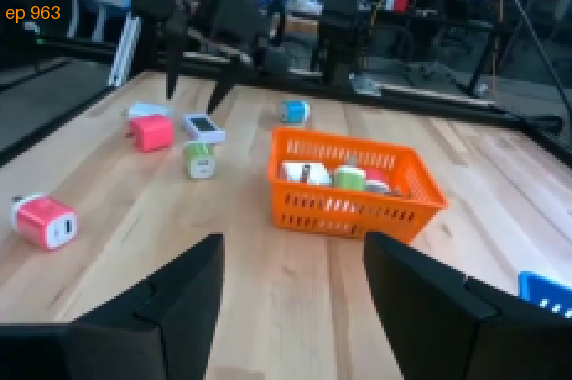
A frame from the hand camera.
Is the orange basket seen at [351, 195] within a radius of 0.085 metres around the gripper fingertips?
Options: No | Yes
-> No
